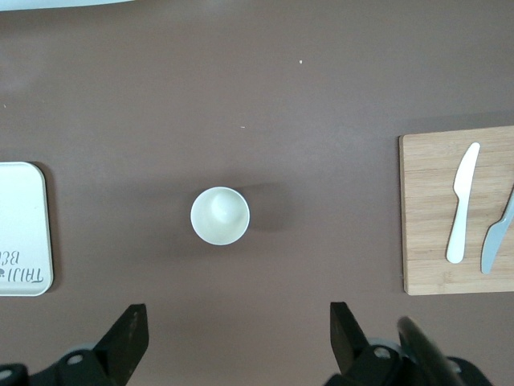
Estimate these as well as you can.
Find the depth of the cup.
1. 482 mm 2. 128 mm 3. 936 mm 4. 248 mm
1

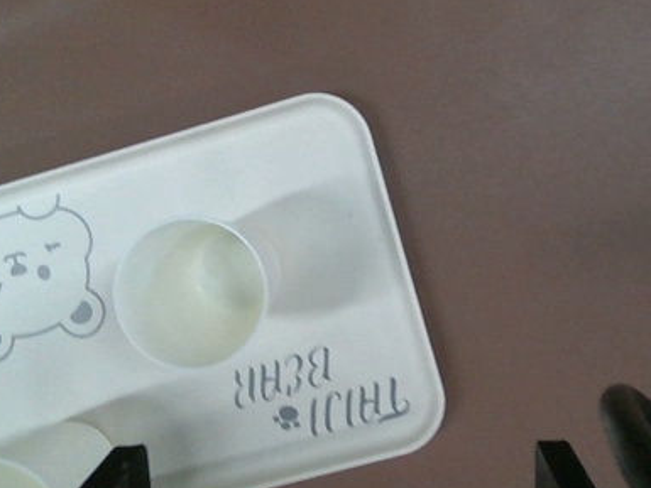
Find the depth of the tray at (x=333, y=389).
1. 400 mm 2. 129 mm 3. 228 mm
1

